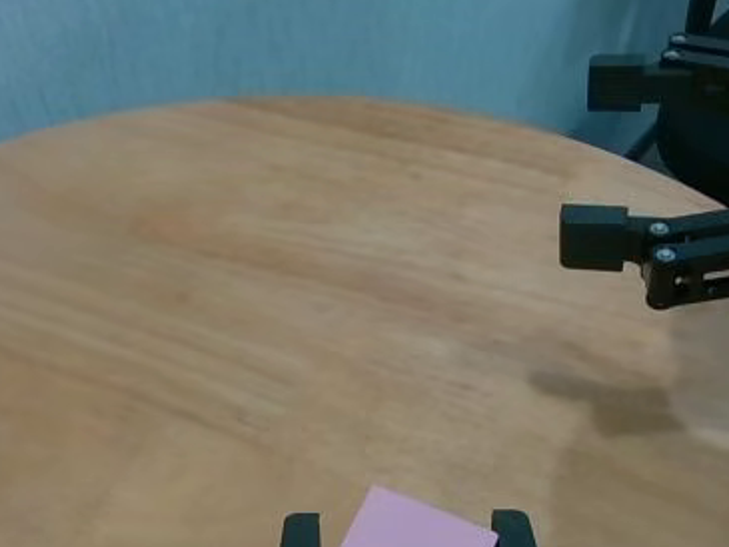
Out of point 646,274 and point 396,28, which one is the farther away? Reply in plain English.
Between point 646,274 and point 396,28, the more distant from the lens is point 396,28.
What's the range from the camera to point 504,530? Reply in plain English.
Measured from the camera, point 504,530 is 16.9 cm away.
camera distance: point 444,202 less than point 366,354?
Nope.
